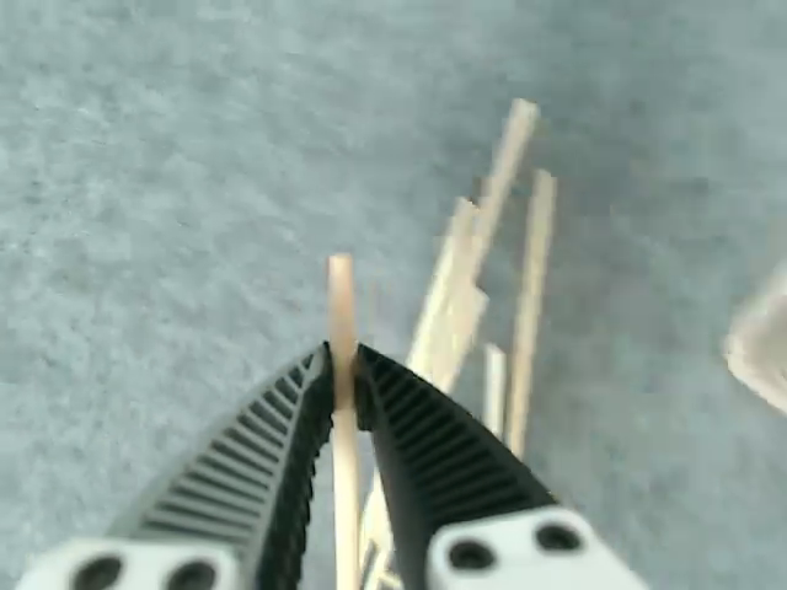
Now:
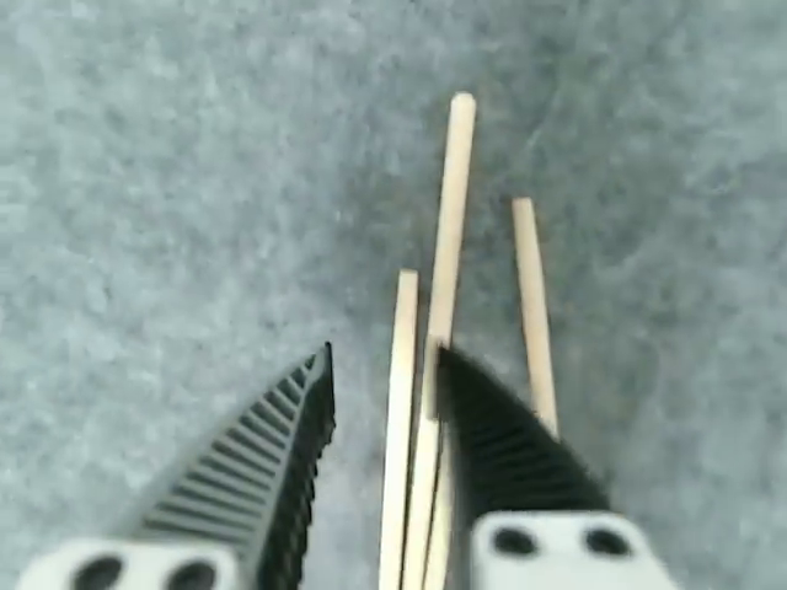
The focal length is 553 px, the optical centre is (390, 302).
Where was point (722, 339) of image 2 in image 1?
[669, 289]
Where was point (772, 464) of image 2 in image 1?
[684, 380]
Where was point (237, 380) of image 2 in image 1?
[356, 250]
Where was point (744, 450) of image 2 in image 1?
[668, 366]
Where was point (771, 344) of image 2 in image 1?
[698, 299]
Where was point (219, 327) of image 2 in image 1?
[354, 211]
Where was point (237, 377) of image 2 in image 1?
[356, 248]
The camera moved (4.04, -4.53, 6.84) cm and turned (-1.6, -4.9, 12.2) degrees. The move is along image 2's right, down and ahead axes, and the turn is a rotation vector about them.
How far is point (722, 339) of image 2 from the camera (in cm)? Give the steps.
Same point in image 1: (669, 289)
Lens distortion: small
Without the rotation = (669, 289) rotated by (1.6, 4.9, -12.2) degrees = (720, 206)
Shift in y = 206 - 339 = -133 px
Pixels from centre = 206 - 302 = -96 px
Depth = (focal length · move down - pixels from centre · move ahead) / shift = (553 · (-4.53) - (-96) · 6.84) / (-133) = (-2505.09 - (-656.64)) / (-133) = -1848.45 / (-133) = 13.9 cm
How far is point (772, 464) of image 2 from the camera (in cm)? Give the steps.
Same point in image 1: (684, 380)
Lens distortion: small
Without the rotation = (684, 380) rotated by (1.6, 4.9, -12.2) degrees = (756, 296)
Shift in y = 296 - 464 = -168 px
Pixels from centre = 296 - 302 = -6 px
Depth = (focal length · move down - pixels from centre · move ahead) / shift = (553 · (-4.53) - (-6) · 6.84) / (-168) = (-2505.09 - (-41.04)) / (-168) = -2464.05 / (-168) = 14.7 cm
